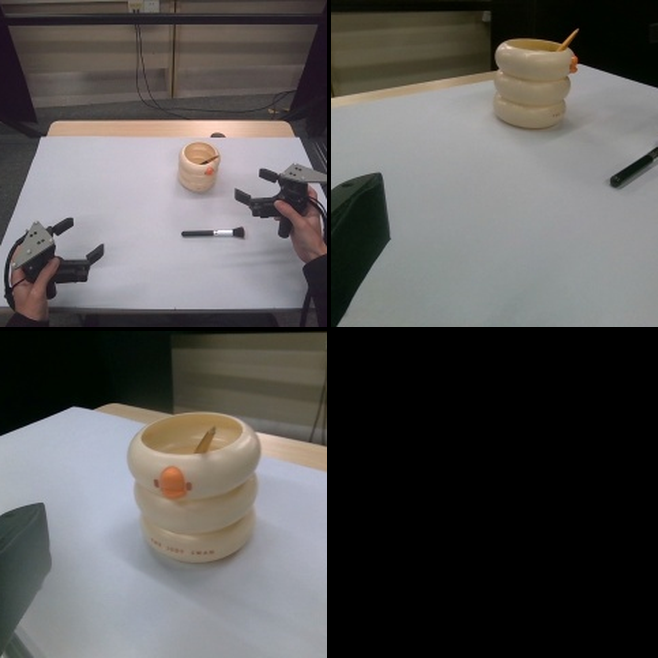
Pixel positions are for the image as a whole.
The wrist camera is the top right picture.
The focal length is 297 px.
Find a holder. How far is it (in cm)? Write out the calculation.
Location: (533, 82)
Opposite edges: (495, 79), (568, 79)
Size in the image = 568 - 495 = 73 px
Real size ≈ 9.4 cm
Depth = focal length · real size / size in the image = 297 · 9.4 / 73 = 38.2 cm
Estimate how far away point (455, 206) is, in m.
0.257
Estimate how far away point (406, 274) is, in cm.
19.6
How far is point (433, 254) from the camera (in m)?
0.212
